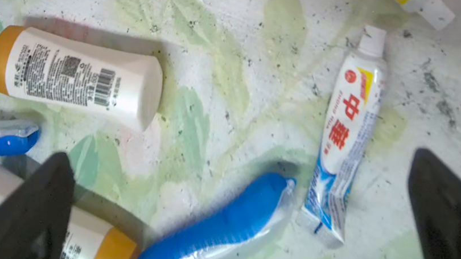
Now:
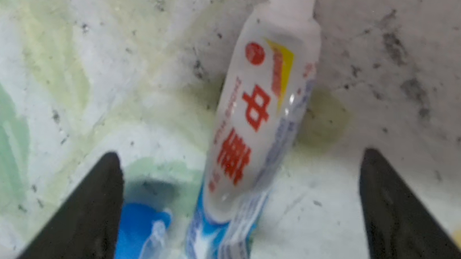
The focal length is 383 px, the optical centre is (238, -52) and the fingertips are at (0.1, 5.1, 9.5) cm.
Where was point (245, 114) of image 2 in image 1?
[345, 111]
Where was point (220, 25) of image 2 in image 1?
[328, 63]
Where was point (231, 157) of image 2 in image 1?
[337, 134]
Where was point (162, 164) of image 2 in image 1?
[290, 150]
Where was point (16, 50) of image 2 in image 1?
[208, 73]
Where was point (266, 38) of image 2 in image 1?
[357, 66]
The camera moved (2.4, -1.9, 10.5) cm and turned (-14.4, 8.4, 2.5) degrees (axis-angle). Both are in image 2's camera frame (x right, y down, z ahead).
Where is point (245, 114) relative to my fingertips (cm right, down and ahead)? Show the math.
In image 1: (345, 111)
Lens distortion: small
Corrected for the turn = (345, 111) rotated by (14.4, -8.4, -2.5) degrees = (285, 0)
Parallax in y = 0 - 114 = -114 px
Pixels from centre = 0 - (-52) = 52 px
Depth = (focal length × move down - pixels from centre × move ahead) / parallax = (383 × (-1.9) - 52 × 10.5) / (-114) = (-727.7 - 546) / (-114) = -1273.7 / (-114) = 11.2 cm
Right of the camera ≈ 0.2 cm
Down from the camera ≈ 4.5 cm
From the fingertips = (right, down, depth) - fingertips = (0.2, 4.5, 11.2) - (0.1, 5.1, 9.5) = (0.1, -0.6, 1.7) cm
Between the fingers? no
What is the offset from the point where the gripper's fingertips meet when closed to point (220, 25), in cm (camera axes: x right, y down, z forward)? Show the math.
In image 1: (328, 63)
Lens distortion: small, but non-square pixels can throw off triangulation
Depth by eye ≈ 11.6 cm
Right of the camera = (x - centre x) × depth / focal length = (220 - 238) × 11.6 / 383 = -0.5 cm
Down from the camera = (y - centre y) × depth / focal length = (25 - (-52)) × 11.6 / 383 = 2.3 cm
From the fingertips = (right, down, depth) - fingertips = (-0.5, 2.3, 11.6) - (0.1, 5.1, 9.5) = (-0.6, -2.8, 2.1) cm
Between the fingers? no
